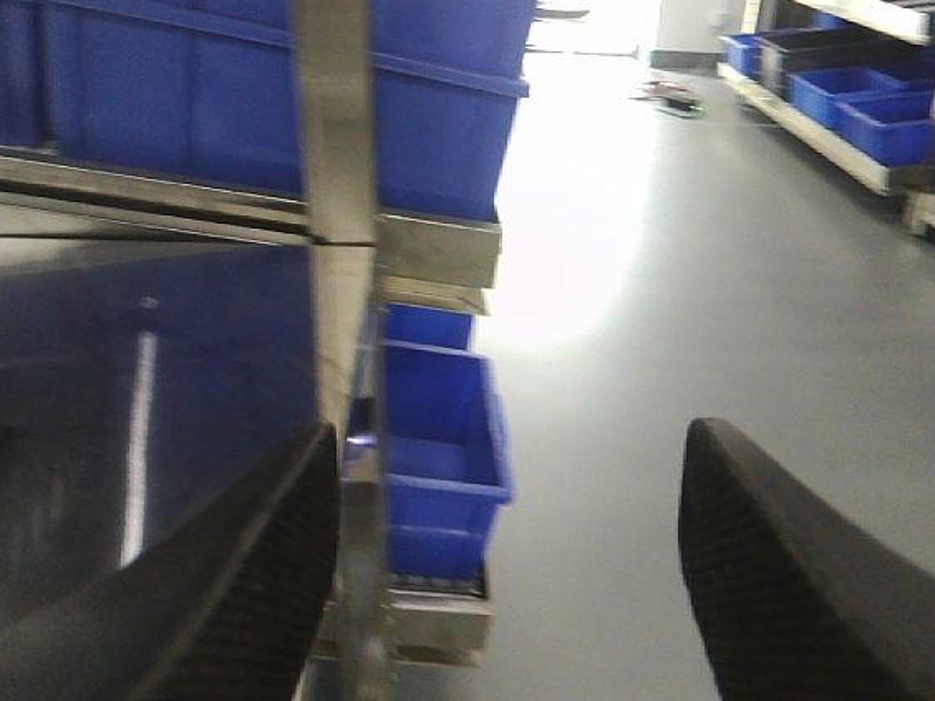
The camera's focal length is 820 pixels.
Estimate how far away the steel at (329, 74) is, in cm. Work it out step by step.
True size ≈ 6.5 cm
Endpoints: (297, 77), (369, 71)
Apparent size = sqrt((369 - 297)^2 + (77 - 71)^2) = 72 px
Distance from the camera = focal length * true size / apparent size = 820 * 6.5 / 72 = 74.0 cm
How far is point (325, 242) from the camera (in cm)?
80.6
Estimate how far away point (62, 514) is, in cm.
45.7
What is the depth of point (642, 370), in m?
2.281
